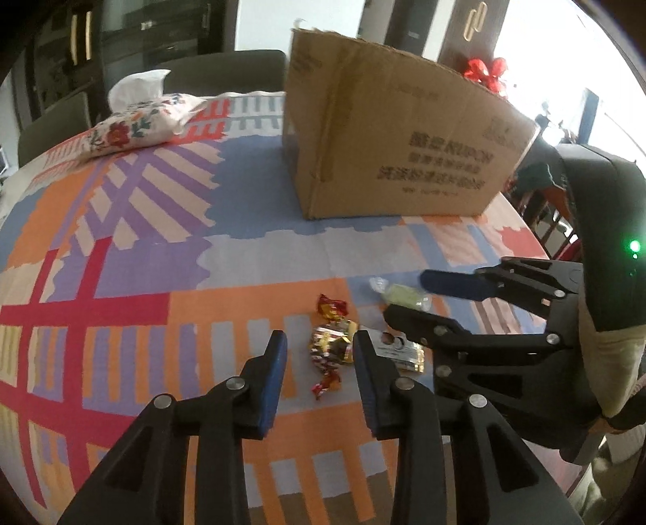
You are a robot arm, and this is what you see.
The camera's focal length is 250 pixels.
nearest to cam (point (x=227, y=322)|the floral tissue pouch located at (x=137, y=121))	point (x=227, y=322)
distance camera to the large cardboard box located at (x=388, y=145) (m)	0.155
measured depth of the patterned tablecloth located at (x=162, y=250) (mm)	170
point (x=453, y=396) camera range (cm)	8.1
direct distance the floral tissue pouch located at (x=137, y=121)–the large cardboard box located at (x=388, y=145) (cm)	33.1
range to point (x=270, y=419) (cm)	7.2
